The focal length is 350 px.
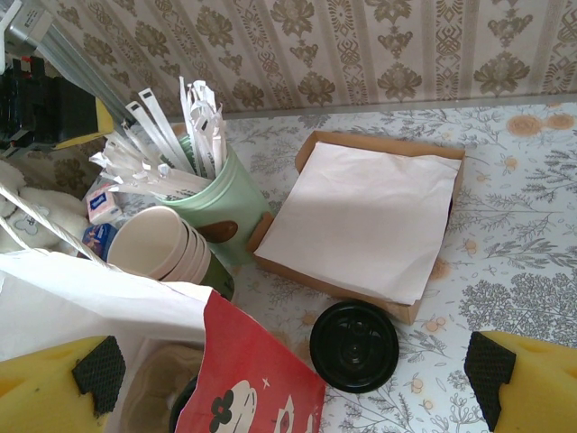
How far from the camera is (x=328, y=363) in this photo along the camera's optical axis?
14.10 inches

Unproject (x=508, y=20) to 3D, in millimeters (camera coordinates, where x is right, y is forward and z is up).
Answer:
(274, 440, 247)

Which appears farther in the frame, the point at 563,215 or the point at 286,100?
the point at 286,100

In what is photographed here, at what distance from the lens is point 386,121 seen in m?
0.56

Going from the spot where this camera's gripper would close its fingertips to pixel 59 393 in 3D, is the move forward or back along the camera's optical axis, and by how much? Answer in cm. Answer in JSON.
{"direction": "back", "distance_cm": 2.4}

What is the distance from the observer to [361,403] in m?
0.35

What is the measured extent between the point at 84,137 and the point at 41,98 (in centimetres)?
4.8

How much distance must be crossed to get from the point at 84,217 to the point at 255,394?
1.811 ft

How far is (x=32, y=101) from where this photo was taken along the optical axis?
0.29m

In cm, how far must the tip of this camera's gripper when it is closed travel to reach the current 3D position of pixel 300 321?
34.2

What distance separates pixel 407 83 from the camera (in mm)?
559

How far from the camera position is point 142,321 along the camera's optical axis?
34.5 cm

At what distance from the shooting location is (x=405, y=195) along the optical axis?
418 millimetres

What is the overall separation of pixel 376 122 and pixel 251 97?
25.9cm

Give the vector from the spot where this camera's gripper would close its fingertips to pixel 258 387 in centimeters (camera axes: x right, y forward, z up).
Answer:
(-2.2, 12.5, -7.1)

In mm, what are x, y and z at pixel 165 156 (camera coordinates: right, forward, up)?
(-152, 426, 72)

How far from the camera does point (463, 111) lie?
51.6cm

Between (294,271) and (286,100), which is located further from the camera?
(286,100)

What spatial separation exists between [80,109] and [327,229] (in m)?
0.29

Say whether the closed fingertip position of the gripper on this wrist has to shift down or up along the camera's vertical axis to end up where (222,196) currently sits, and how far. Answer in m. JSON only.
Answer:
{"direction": "up", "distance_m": 0.058}

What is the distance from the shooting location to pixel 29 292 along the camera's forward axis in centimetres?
28.8

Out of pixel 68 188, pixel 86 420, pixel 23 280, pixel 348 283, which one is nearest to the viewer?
pixel 86 420

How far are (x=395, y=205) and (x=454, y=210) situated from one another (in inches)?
3.27

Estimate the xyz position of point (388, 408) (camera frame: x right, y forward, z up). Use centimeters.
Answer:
(9.6, 34.5, -19.0)

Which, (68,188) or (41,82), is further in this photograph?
(68,188)

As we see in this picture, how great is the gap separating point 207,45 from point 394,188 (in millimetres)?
417

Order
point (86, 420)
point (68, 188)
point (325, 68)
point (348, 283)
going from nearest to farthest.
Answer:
1. point (86, 420)
2. point (348, 283)
3. point (325, 68)
4. point (68, 188)
